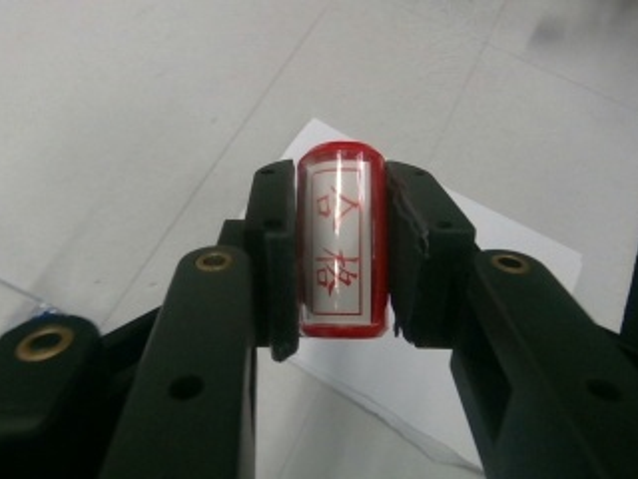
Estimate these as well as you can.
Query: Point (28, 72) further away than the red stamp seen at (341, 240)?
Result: Yep.
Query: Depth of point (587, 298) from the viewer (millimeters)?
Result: About 200 millimeters.
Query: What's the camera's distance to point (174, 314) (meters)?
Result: About 0.066 meters.
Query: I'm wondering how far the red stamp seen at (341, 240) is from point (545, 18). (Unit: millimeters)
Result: About 250 millimeters.
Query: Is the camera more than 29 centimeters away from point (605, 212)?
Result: Nope.
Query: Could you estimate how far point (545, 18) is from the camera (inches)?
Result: About 10.4 inches.
